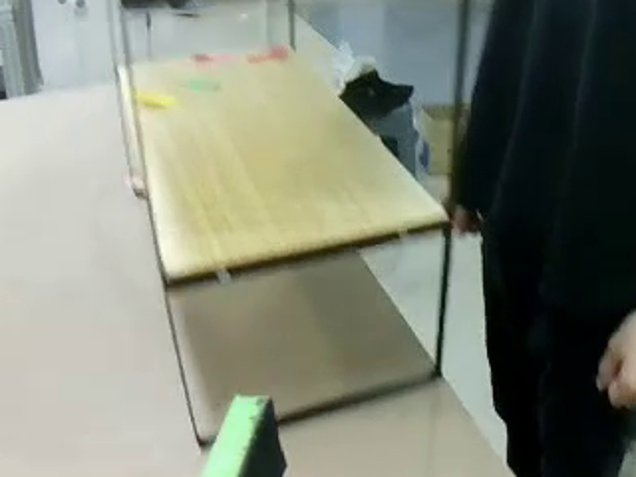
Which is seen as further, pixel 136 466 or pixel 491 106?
pixel 491 106

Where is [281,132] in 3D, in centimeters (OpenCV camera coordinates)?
(-3.3, -9.3, 62.5)

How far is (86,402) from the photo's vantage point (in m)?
0.577

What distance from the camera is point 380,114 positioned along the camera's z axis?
223.9 cm

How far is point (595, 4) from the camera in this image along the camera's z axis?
574mm

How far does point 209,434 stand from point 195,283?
0.153 m

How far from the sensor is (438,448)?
53.3cm

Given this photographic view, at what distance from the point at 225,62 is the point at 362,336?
0.339 meters

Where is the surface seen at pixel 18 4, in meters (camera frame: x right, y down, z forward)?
(-1.129, -0.829, 2.396)

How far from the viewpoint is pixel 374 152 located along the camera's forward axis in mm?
592

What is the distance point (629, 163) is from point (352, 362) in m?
0.308

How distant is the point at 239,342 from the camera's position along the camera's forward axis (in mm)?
640

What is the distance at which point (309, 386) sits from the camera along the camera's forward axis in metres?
0.595

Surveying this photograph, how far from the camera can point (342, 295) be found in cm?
69.5

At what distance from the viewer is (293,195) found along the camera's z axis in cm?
53.2

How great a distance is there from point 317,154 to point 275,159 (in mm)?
35

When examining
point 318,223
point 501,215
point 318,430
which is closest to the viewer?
point 318,223

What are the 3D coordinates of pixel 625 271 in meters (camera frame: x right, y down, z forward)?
(0.302, 0.035, 0.662)

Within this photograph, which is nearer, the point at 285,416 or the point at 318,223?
the point at 318,223

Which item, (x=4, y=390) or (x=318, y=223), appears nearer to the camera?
(x=318, y=223)

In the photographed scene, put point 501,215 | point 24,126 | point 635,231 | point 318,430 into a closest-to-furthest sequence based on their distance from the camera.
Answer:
point 318,430
point 635,231
point 501,215
point 24,126

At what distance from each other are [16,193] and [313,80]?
0.421 m

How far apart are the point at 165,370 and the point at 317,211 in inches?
8.38
